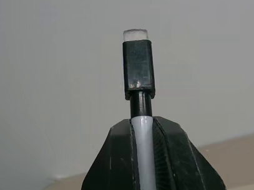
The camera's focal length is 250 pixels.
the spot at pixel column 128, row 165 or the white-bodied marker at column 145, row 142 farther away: The white-bodied marker at column 145, row 142
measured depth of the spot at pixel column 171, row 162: 2.6 inches
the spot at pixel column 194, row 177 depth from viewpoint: 2.5 inches
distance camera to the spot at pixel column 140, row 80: 4.4 inches
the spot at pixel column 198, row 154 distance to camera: 2.8 inches
